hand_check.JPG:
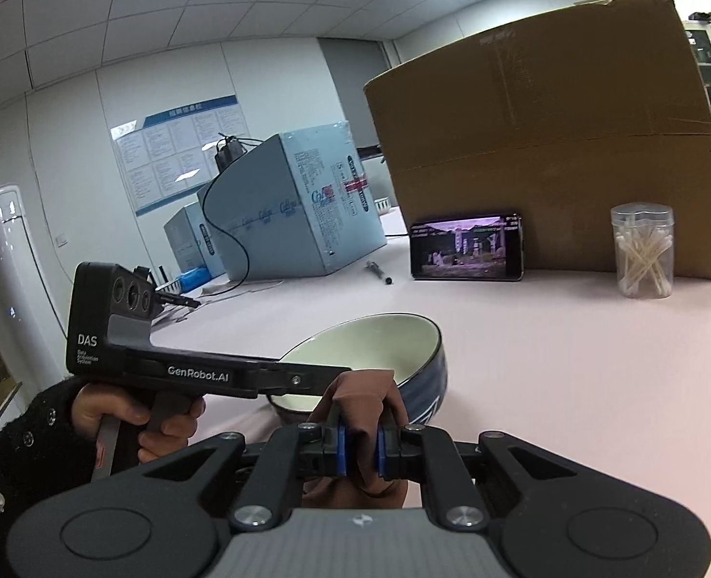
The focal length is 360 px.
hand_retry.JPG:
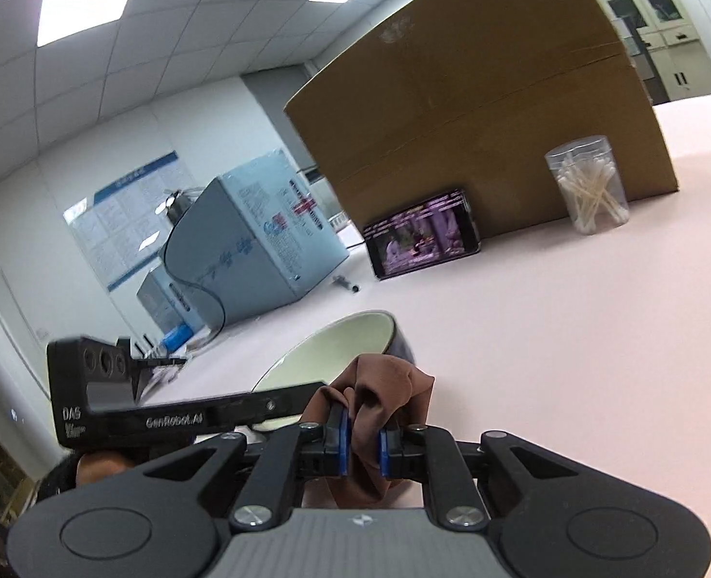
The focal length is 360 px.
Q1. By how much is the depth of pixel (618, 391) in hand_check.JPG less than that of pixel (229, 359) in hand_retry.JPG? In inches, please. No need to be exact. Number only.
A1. 17

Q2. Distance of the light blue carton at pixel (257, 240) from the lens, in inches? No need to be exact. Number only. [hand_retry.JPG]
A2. 25

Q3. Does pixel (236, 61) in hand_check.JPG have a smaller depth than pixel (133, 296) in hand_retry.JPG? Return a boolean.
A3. False

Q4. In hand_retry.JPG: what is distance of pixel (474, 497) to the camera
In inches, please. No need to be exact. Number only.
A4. 2

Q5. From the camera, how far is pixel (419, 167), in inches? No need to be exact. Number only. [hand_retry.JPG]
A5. 16

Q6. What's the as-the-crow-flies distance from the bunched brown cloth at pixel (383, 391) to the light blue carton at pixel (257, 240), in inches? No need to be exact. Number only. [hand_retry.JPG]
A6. 23

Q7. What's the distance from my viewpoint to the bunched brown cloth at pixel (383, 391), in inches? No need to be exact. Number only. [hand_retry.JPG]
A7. 4

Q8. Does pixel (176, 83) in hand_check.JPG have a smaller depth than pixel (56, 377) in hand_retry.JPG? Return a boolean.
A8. False

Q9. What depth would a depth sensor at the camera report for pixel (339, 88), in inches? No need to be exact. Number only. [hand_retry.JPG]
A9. 16

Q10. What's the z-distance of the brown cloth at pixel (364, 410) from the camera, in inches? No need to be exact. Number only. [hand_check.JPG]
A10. 4

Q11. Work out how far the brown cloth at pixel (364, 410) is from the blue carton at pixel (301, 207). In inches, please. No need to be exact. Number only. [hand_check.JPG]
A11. 22

